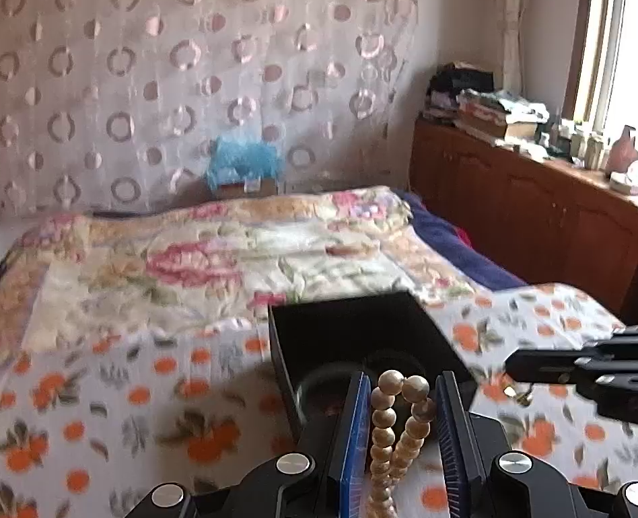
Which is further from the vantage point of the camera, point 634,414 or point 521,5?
point 521,5

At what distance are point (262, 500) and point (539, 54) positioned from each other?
237.0 cm

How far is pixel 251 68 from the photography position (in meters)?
1.908

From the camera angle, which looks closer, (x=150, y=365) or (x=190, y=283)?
(x=150, y=365)

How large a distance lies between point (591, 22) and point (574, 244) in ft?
3.862

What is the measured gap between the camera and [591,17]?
144.2 cm

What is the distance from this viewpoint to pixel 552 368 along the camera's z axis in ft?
0.623

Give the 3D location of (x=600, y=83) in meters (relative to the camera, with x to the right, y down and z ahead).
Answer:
(1.349, -0.920, 1.585)

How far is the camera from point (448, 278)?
107.7 cm

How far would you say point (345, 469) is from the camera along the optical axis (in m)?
0.075

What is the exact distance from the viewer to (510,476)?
63 millimetres

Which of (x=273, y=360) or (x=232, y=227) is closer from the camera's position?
(x=273, y=360)

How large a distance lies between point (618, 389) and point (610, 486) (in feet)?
0.609

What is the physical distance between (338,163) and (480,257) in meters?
1.222

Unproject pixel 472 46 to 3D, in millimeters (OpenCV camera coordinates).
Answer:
(853, -1295, 2131)

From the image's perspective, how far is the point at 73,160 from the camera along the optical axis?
1776 mm

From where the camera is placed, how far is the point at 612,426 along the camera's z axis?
0.908 feet

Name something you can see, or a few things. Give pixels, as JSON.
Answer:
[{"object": "pearl necklace", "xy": [394, 447]}]
